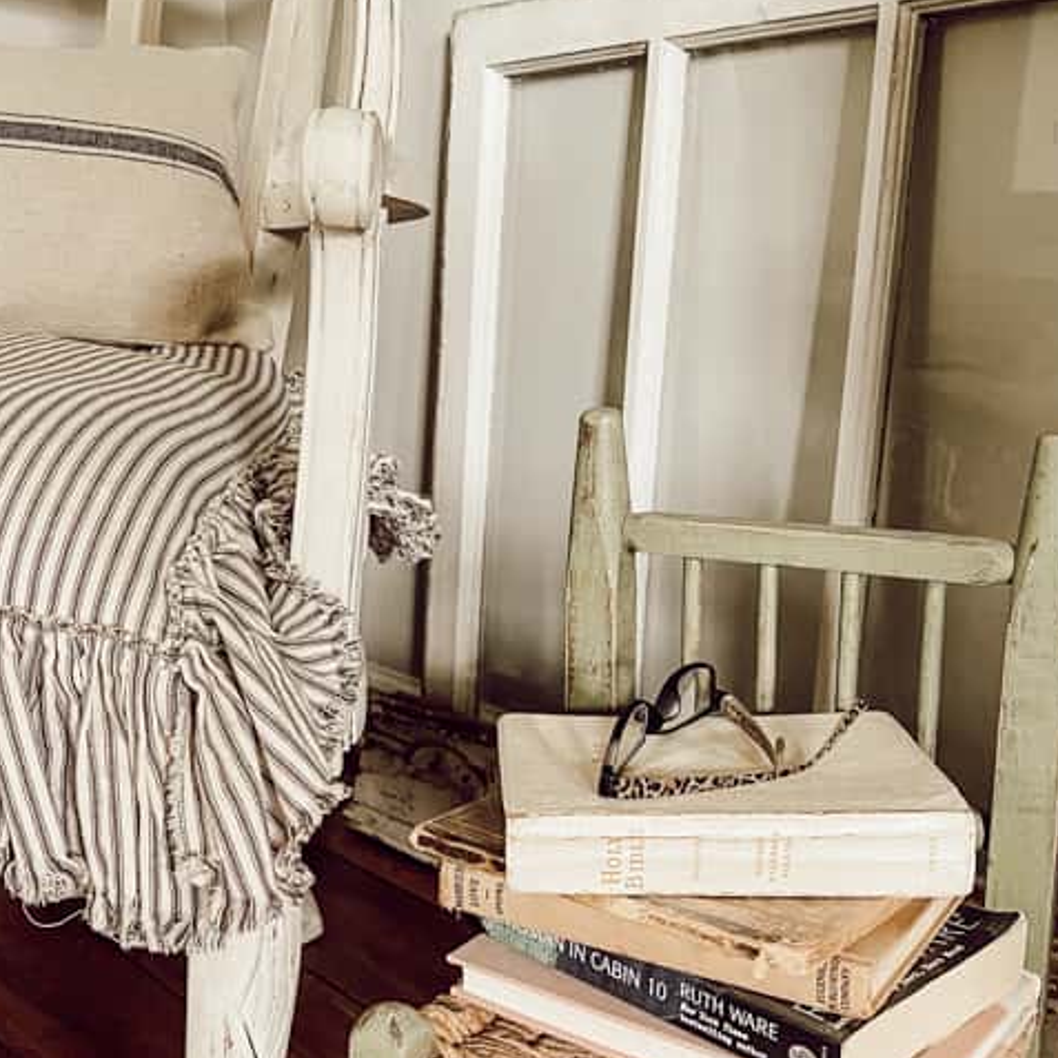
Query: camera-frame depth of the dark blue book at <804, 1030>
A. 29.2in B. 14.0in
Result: A
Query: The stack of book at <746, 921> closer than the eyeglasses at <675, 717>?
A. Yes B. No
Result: A
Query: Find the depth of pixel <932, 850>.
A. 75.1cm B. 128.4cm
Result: A
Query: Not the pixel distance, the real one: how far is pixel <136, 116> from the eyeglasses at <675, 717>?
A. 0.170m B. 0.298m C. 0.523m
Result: C
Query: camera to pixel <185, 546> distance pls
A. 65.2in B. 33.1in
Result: B
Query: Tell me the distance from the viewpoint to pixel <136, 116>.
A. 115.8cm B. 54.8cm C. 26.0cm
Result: A
